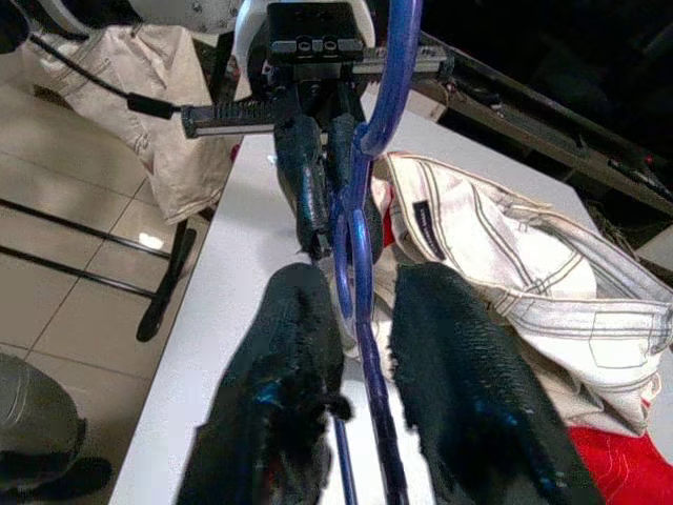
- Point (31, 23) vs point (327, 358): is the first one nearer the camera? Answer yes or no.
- no
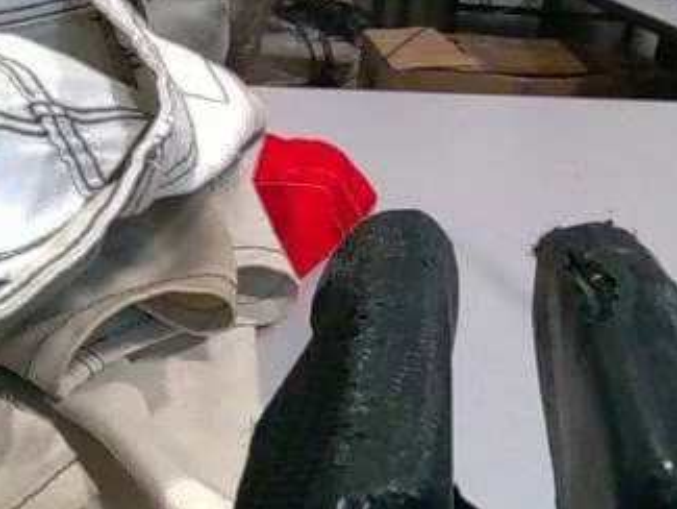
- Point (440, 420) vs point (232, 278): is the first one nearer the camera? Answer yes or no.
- yes
